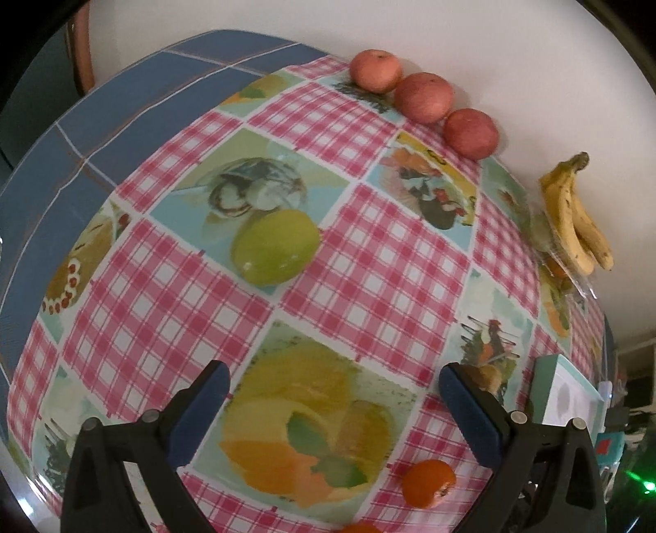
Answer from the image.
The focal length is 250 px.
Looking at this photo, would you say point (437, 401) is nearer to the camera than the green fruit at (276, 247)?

No

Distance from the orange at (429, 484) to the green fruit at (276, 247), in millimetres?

approx 165 millimetres

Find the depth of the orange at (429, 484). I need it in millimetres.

Around 110 millimetres.

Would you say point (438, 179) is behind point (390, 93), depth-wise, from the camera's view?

No

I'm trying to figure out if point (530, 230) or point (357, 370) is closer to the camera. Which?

Point (357, 370) is the nearer one.

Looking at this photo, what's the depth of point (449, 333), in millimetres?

Approximately 175 millimetres.

